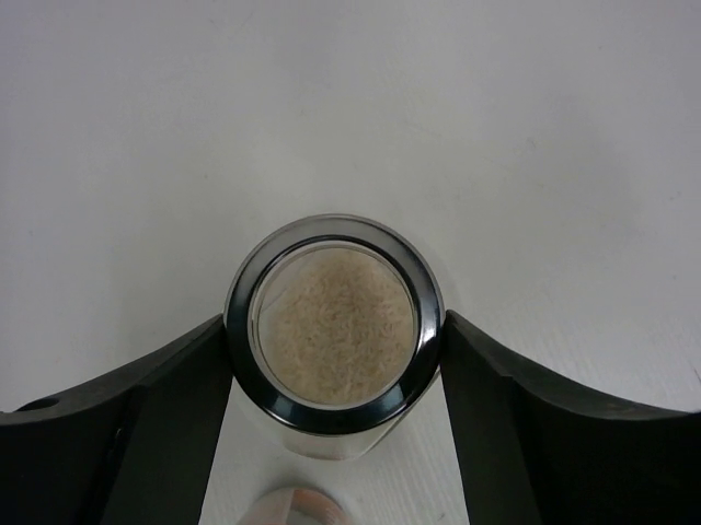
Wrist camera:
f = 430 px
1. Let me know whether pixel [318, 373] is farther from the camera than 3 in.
Yes.
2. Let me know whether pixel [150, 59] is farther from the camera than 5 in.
Yes.
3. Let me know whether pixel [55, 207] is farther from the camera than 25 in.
No.
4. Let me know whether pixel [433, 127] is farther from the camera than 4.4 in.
Yes.
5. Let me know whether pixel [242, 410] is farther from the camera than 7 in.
Yes.
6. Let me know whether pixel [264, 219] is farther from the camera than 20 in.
No.
